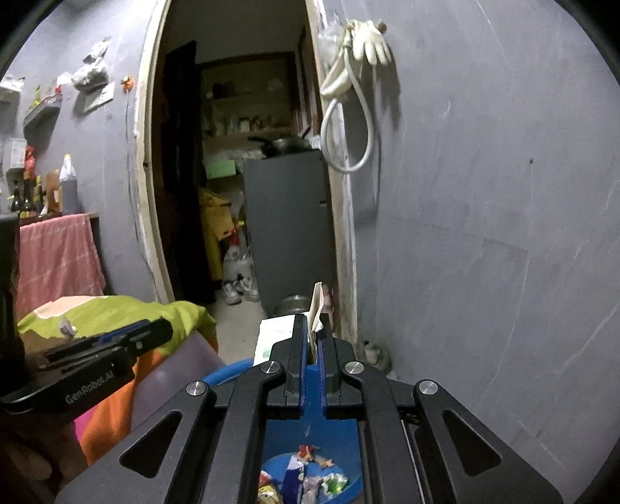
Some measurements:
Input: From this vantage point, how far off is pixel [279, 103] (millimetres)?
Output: 1771 millimetres
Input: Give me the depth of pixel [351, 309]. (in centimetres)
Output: 91.9 centimetres
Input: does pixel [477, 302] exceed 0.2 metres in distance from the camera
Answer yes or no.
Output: Yes
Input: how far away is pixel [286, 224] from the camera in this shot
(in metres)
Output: 1.162 metres
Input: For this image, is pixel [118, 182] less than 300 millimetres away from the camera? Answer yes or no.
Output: No
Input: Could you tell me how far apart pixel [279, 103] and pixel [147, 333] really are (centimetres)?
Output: 217.3 centimetres
